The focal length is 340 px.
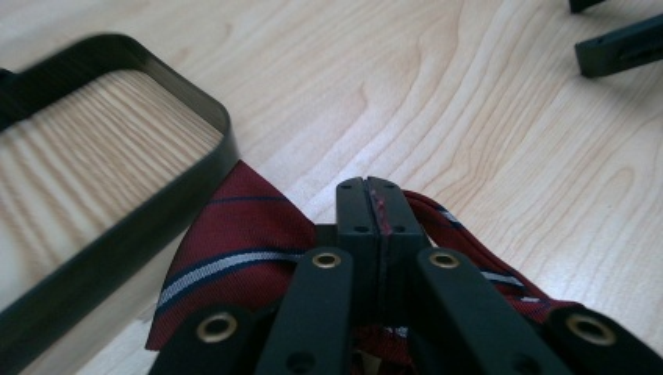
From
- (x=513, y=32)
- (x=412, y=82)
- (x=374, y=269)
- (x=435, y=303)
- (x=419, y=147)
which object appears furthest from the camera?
(x=513, y=32)

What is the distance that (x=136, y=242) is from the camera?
0.124m

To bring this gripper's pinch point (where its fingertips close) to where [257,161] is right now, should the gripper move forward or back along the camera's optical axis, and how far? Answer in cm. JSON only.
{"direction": "forward", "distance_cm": 4.9}

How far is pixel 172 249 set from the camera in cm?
14.1

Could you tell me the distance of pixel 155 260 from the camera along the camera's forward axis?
13.8cm

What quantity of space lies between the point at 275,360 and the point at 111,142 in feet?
0.489

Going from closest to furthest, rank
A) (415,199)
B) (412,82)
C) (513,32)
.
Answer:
(415,199) → (412,82) → (513,32)

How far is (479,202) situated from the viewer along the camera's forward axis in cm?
15.4

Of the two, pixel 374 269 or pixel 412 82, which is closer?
pixel 374 269

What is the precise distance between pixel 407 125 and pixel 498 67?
7.4 cm

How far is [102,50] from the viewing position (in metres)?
0.166

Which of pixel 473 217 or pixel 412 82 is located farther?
pixel 412 82

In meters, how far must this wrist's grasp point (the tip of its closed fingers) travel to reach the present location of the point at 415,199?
0.039

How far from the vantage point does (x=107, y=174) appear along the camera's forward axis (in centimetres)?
14.7

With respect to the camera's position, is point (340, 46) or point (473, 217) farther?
point (340, 46)

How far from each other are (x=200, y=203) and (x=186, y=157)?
2.6 cm

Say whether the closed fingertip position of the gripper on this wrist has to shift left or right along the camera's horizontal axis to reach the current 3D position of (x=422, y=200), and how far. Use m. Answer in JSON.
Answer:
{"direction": "right", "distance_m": 0.028}

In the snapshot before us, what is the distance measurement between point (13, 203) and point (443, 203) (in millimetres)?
182

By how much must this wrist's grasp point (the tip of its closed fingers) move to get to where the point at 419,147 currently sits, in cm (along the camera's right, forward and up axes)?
(3.4, 5.5, 2.8)

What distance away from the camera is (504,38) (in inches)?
8.37

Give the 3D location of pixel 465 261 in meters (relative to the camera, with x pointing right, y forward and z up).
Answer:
(0.028, 0.071, -0.015)

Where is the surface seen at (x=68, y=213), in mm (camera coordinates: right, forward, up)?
(-108, 137, -10)

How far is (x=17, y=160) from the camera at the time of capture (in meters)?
0.149

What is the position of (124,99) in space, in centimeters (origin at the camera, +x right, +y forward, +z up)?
(-10.3, 16.8, 4.4)

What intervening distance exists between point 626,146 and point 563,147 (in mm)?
33

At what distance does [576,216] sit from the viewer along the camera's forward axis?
0.152m

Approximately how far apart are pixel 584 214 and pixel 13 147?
10.21 inches
